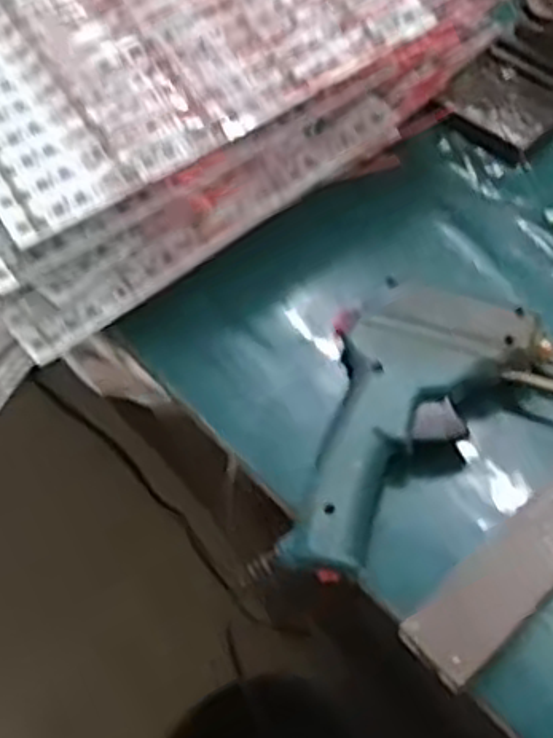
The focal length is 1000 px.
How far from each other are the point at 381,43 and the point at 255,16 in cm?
6.7

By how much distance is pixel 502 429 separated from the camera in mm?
466

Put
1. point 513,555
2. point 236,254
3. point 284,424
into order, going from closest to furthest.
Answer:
point 513,555, point 284,424, point 236,254

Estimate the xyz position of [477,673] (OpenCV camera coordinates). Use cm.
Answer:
(8.2, 12.4, 40.2)

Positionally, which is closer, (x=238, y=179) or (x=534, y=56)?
(x=238, y=179)

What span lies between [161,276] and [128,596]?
797mm

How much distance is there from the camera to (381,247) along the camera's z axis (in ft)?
1.746

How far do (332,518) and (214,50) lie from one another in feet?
0.793

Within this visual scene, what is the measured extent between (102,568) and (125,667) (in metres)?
0.119

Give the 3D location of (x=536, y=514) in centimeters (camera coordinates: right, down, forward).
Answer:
(11.4, 6.4, 42.7)

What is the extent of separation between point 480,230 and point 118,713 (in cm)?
88.3

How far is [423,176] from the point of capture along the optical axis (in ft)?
1.784

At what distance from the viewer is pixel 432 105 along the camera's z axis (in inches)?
22.24

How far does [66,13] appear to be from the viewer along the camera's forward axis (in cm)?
53.2

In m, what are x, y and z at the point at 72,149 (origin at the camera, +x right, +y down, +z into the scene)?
(-0.095, -0.104, 0.485)

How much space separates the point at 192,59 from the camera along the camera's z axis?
50.1cm

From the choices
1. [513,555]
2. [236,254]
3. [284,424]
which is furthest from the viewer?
[236,254]

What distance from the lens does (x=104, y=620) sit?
1.234 metres

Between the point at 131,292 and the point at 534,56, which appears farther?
the point at 534,56

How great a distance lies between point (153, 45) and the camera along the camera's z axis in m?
0.510

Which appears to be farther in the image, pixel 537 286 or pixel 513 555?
pixel 537 286

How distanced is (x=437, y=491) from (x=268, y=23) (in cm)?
25.0

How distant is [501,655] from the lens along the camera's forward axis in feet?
1.336
